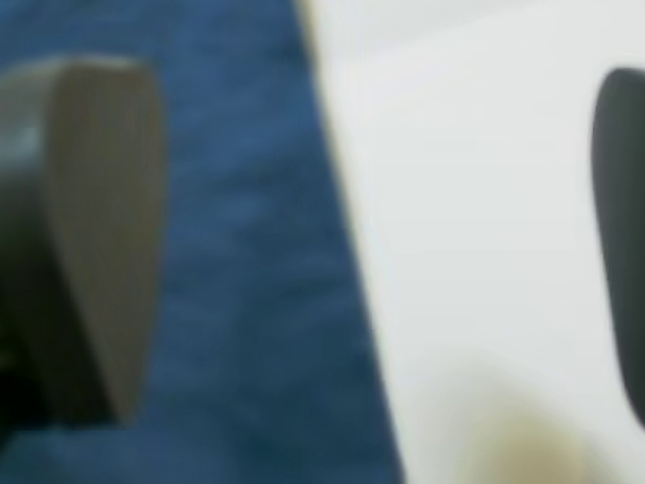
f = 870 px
How far does the spot at (439,462) lie from the point of view of this shot? Roughly is fine. Don't use digits.

seven inches

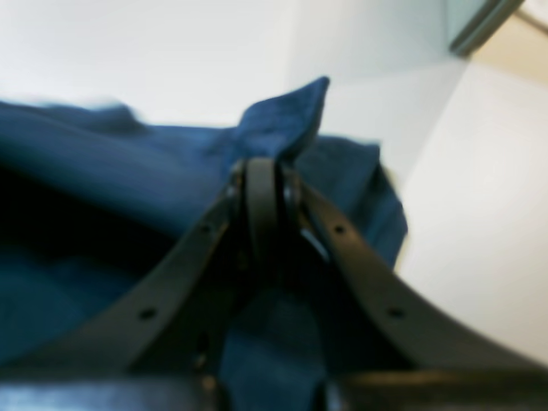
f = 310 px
How far does the spot at (509,171) lie from the point of view of this shot? Roughly is fine. Don't use digits.

eleven inches

